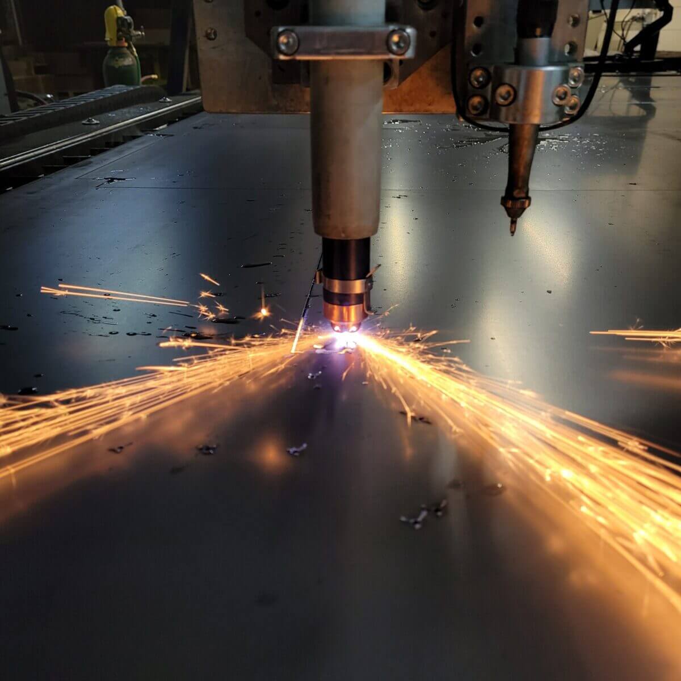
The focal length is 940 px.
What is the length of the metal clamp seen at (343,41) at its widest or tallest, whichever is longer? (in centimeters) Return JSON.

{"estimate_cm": 10.4}

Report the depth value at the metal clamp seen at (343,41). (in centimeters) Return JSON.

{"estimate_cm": 67.8}

